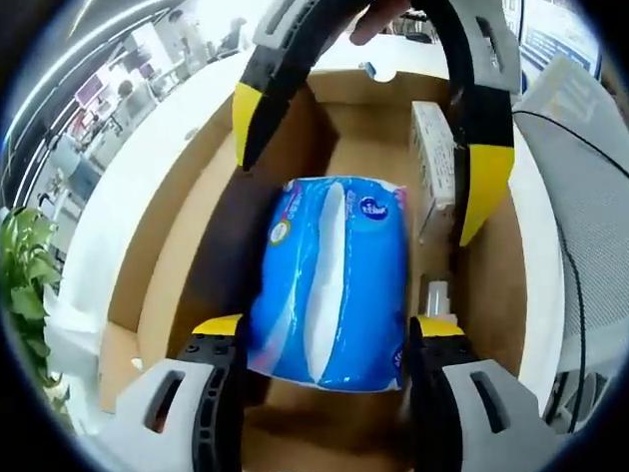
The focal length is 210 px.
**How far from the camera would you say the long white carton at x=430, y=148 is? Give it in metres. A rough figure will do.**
0.12 m

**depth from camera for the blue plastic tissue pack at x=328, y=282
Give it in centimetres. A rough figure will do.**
10 cm

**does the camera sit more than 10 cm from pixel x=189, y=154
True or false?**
true

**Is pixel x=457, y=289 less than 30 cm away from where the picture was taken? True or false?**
true

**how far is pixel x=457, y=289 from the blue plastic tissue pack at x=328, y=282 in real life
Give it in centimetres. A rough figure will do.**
10 cm

